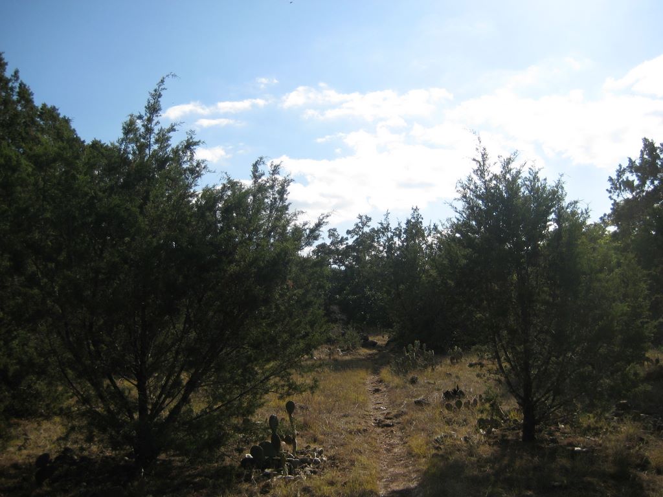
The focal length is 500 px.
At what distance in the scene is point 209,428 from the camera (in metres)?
7.84

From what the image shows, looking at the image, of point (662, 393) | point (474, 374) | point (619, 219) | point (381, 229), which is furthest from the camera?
point (381, 229)

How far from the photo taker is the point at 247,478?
837 cm

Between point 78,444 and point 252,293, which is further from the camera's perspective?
point 78,444

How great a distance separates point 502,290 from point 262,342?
4.45 metres

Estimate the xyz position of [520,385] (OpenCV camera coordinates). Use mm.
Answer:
(3770, 2735, 10000)

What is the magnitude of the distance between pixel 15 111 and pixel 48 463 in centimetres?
950

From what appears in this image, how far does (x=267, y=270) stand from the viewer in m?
8.05

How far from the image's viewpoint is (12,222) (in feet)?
23.8

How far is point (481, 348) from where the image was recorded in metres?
9.51

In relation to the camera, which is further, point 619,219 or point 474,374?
point 619,219

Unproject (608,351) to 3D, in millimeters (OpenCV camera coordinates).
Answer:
(4771, 1776, 8609)

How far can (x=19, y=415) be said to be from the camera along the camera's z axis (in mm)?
10586

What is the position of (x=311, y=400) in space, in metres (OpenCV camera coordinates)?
(-0.56, 4.29, 14.14)

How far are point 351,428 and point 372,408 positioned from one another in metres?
2.59

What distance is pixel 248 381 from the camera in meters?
8.48

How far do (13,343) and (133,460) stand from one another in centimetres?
292

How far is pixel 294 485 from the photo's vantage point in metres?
7.81

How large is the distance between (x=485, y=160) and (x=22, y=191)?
27.1 ft

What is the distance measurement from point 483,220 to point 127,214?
639cm

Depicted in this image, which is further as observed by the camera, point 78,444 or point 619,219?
point 619,219

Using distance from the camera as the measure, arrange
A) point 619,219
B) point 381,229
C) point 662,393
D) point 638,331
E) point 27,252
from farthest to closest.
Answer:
point 381,229, point 619,219, point 662,393, point 638,331, point 27,252

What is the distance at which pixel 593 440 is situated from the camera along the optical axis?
9.24 m
